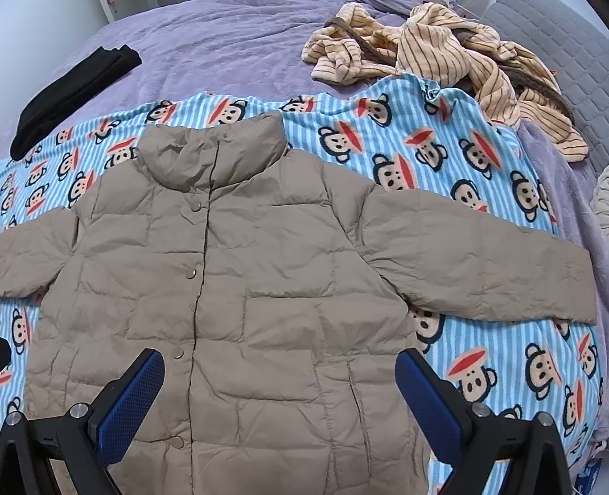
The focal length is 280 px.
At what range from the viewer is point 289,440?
0.230m

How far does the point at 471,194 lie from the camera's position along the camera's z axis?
1.255 feet

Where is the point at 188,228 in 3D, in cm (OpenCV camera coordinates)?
(-15.8, -2.9, 35.1)

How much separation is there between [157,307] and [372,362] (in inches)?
10.19

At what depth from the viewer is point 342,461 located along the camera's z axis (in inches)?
8.74

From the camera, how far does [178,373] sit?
25.0 centimetres

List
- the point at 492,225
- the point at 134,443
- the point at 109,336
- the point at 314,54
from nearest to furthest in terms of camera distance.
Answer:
the point at 134,443
the point at 109,336
the point at 492,225
the point at 314,54

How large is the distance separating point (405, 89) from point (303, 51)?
313 mm

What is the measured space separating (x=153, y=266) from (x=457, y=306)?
15.43 inches

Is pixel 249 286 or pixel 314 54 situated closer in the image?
pixel 249 286

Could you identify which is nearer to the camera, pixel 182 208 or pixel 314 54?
pixel 182 208

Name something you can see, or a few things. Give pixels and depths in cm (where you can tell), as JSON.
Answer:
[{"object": "purple bedspread", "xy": [219, 36]}, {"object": "tan quilted puffer jacket", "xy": [241, 290], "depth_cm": 31.2}, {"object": "grey headboard", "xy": [567, 45]}, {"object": "folded black garment", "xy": [72, 90]}, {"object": "blue striped monkey-print blanket", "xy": [455, 192], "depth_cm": 38.8}]

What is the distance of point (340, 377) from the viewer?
0.271m

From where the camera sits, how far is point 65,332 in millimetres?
254

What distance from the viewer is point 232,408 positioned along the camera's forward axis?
241 millimetres

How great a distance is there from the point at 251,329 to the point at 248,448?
13.4cm

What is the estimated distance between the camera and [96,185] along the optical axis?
34.5cm

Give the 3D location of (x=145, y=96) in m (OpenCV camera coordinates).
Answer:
(-0.359, -0.367, 0.488)
